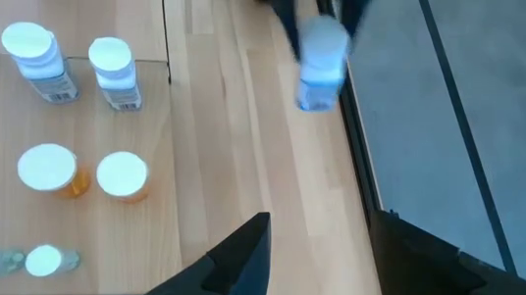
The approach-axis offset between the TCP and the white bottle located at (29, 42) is 22.6 cm.
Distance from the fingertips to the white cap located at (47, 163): 30.1 cm.
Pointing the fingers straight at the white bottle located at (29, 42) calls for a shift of 25.7 cm left and 6.9 cm up.
